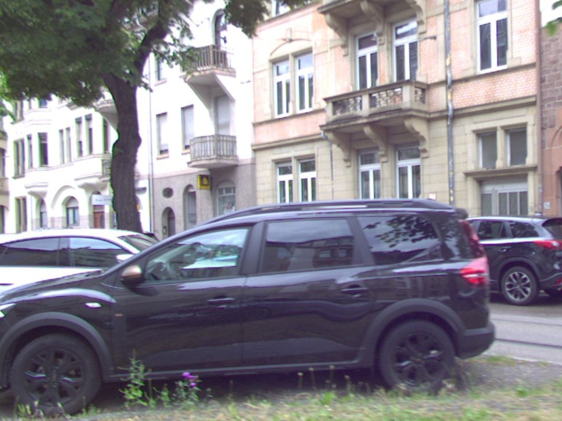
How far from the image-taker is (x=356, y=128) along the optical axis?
738 inches

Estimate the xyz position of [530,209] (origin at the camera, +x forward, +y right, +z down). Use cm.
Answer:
(1487, 646, -4)

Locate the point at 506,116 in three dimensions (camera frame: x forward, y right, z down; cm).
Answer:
(1539, 601, -247)

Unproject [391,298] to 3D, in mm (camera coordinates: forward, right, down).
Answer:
(4753, 888, 687)

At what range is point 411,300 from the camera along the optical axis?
15.8ft

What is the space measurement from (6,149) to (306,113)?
3118 cm

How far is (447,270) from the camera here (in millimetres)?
4839

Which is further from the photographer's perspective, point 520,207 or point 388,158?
point 388,158

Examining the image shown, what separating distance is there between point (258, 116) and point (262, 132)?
699 millimetres

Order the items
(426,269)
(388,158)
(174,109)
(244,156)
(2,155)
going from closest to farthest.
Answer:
(426,269), (388,158), (244,156), (174,109), (2,155)

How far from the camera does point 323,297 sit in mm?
4838

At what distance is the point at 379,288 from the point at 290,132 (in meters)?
17.8

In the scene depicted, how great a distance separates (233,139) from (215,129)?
1.62 m

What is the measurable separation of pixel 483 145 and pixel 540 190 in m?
2.56

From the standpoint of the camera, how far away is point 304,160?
2200 centimetres

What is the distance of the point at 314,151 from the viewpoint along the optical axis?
2138 centimetres

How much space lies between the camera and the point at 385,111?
57.2ft

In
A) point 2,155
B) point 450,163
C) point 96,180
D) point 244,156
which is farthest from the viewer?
point 2,155

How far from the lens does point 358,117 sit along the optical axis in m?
18.1

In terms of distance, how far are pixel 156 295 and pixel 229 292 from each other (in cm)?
58

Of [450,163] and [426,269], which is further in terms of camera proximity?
[450,163]

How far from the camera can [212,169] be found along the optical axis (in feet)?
84.4

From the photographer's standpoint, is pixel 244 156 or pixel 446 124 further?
pixel 244 156
